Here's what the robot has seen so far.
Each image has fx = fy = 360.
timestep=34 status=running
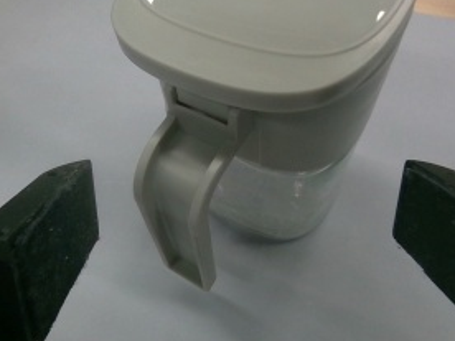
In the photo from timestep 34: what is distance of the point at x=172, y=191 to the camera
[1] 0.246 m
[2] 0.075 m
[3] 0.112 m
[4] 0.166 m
[3] 0.112 m

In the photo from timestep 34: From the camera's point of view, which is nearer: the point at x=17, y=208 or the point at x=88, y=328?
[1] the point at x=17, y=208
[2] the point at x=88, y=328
[1] the point at x=17, y=208

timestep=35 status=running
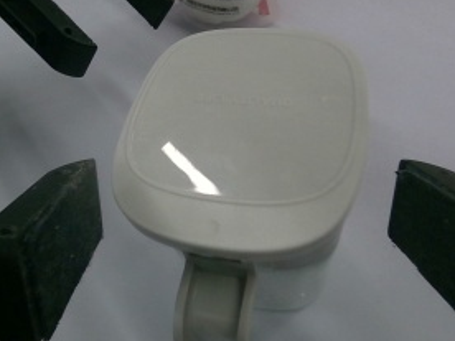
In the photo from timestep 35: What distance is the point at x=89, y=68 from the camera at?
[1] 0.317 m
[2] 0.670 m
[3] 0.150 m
[1] 0.317 m

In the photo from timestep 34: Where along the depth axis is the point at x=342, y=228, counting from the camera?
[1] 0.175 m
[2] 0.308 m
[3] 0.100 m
[1] 0.175 m

